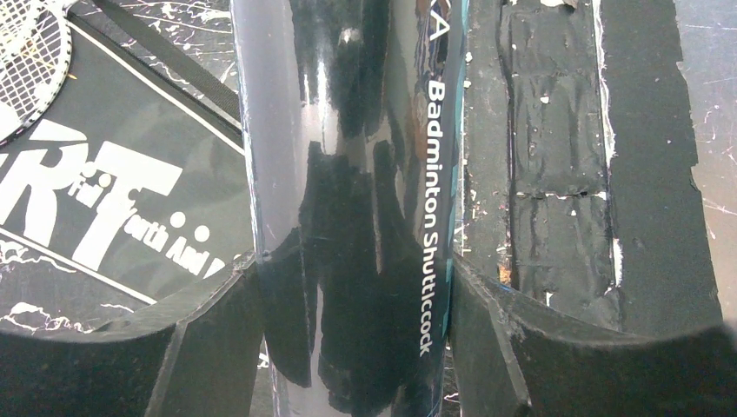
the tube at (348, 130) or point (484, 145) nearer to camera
the tube at (348, 130)

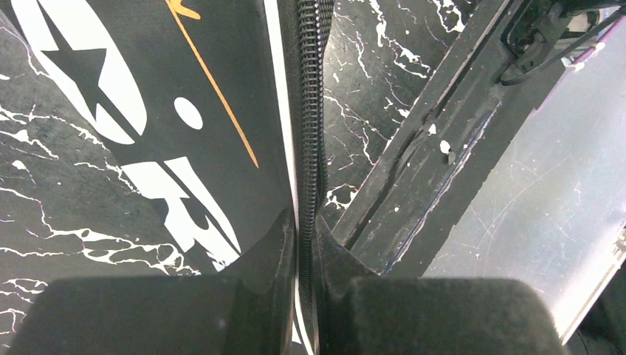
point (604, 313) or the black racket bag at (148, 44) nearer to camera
the black racket bag at (148, 44)

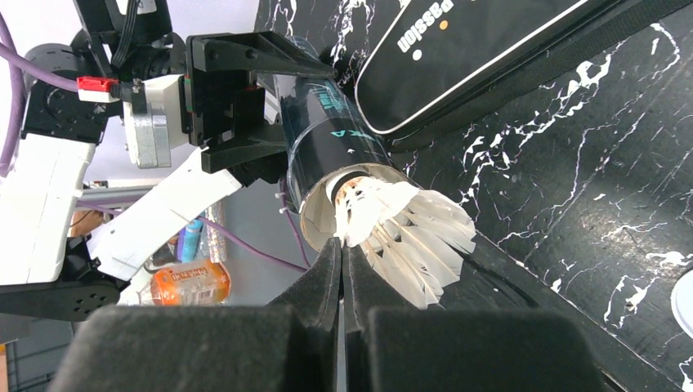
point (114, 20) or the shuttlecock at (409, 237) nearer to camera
the shuttlecock at (409, 237)

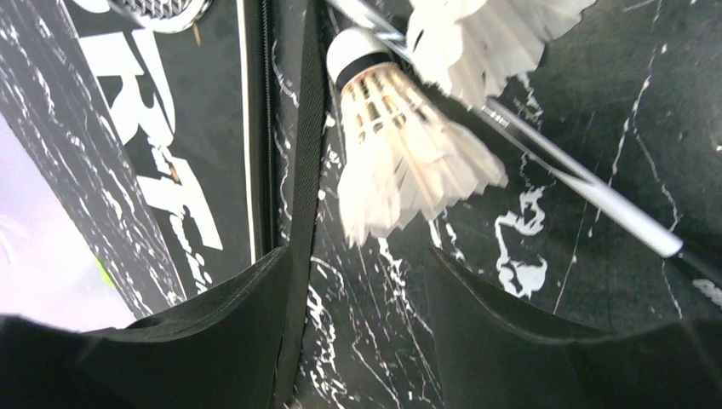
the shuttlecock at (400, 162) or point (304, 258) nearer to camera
the shuttlecock at (400, 162)

